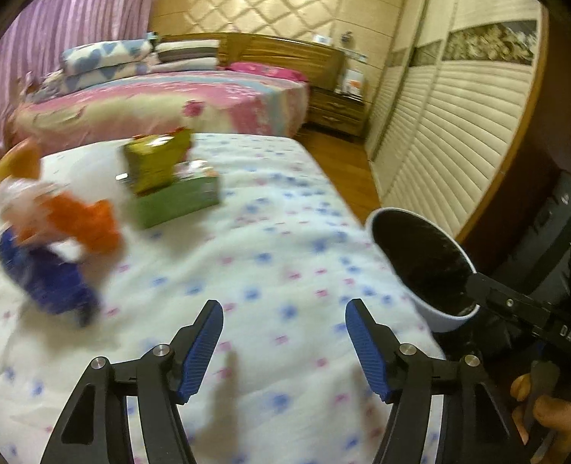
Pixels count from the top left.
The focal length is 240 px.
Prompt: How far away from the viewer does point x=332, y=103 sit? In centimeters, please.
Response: 203.3 cm

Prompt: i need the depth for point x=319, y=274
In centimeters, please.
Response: 18.7 cm

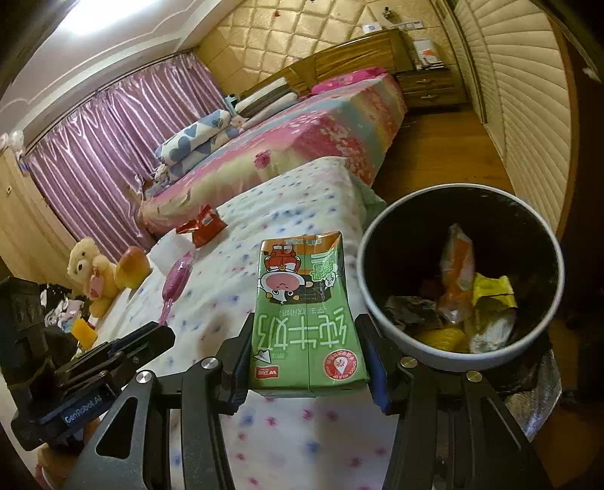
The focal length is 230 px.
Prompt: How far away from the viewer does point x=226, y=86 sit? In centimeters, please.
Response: 259.5 cm

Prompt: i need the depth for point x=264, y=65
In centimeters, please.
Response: 217.7 cm

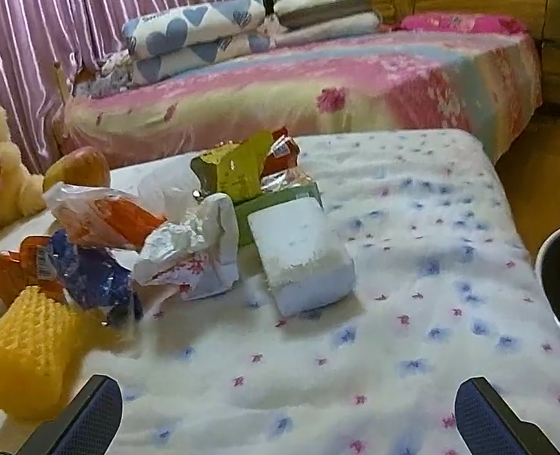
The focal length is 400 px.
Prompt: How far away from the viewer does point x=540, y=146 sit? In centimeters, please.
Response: 152.0 cm

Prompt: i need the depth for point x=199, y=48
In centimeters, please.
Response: 176.3 cm

